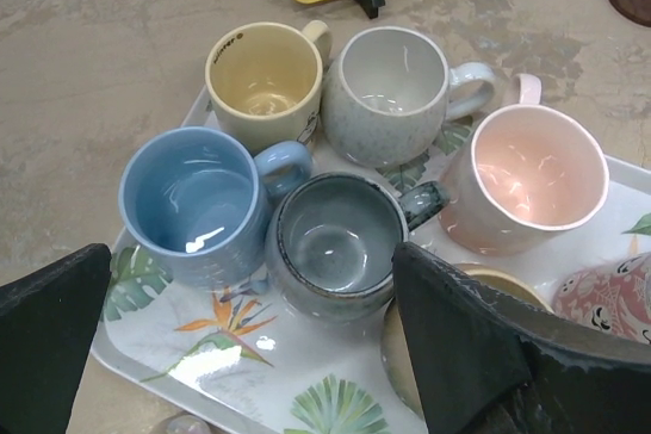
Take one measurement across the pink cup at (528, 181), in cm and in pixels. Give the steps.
True span ≈ 11.2 cm
Opposite edges: (475, 251), (575, 120)
Span in the image = √((575 − 475)² + (251 − 120)²) = 165 px
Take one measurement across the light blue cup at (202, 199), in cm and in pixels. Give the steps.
True span ≈ 9.6 cm
Opposite edges: (164, 269), (235, 140)
Span in the image = √((235 − 164)² + (269 − 140)²) = 147 px
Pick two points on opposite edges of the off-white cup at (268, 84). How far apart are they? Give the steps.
True span ≈ 8.9 cm
Opposite edges: (267, 21), (270, 145)
Span in the image = √((270 − 267)² + (145 − 21)²) = 124 px
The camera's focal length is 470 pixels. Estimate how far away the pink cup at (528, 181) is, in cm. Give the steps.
Distance = focal length × true span / span in the image = 470 × 11.2 / 165 = 31.9 cm
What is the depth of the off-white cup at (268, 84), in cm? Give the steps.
Distance = focal length × true span / span in the image = 470 × 8.9 / 124 = 33.7 cm
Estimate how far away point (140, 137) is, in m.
0.412
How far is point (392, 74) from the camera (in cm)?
36.1
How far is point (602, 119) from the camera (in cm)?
41.0
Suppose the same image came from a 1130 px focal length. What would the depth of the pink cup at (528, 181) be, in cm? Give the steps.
Distance = focal length × true span / span in the image = 1130 × 11.2 / 165 = 76.7 cm
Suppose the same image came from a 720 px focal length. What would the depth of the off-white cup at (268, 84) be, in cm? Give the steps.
Distance = focal length × true span / span in the image = 720 × 8.9 / 124 = 51.7 cm
